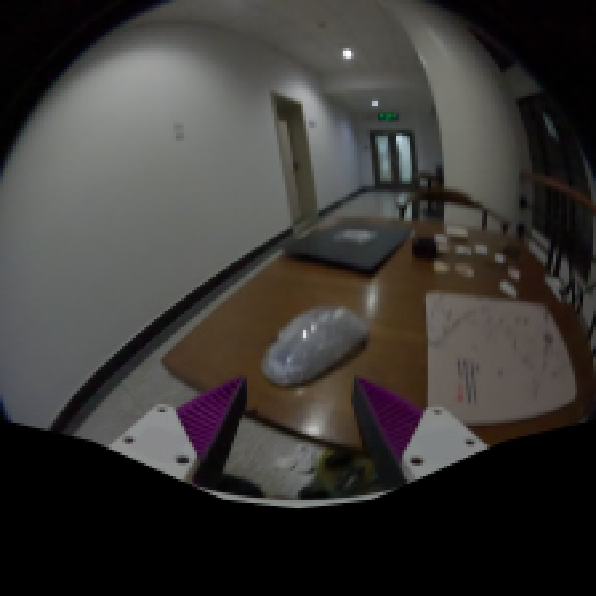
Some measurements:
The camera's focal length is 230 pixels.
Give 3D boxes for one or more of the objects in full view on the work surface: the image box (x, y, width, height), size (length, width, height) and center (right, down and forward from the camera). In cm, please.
1. clear plastic package: [261, 306, 109, 80]; [11.5, 5.4, 3.3]; [1.8, 4.8, 24.0] cm

